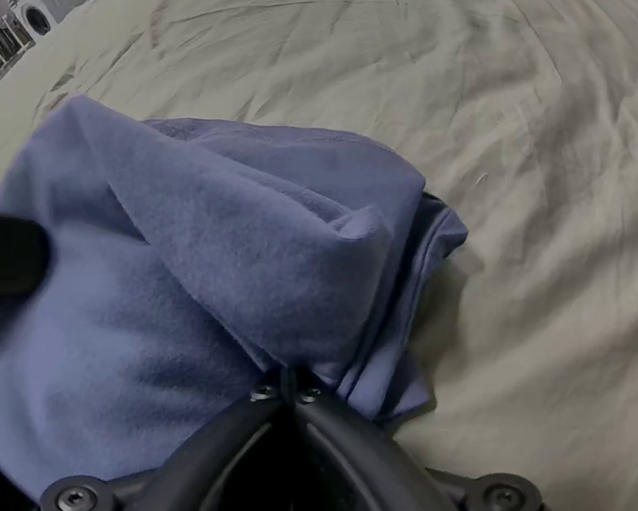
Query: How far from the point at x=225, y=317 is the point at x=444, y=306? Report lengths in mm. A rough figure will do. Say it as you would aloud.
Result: Seventy-five millimetres
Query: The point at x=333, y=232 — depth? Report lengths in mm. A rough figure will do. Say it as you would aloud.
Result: Eighty-two millimetres
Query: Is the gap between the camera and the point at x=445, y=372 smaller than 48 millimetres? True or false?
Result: False
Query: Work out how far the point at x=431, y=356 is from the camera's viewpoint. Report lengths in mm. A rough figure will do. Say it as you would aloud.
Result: Ninety-nine millimetres
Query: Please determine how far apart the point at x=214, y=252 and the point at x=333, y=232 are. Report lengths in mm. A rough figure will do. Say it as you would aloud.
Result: Thirty-six millimetres
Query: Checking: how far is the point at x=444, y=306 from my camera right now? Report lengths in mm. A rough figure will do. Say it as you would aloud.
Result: One hundred five millimetres
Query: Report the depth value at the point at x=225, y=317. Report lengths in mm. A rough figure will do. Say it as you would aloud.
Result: Ninety-three millimetres
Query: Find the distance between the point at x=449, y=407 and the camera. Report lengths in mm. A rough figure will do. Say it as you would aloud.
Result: Ninety-one millimetres
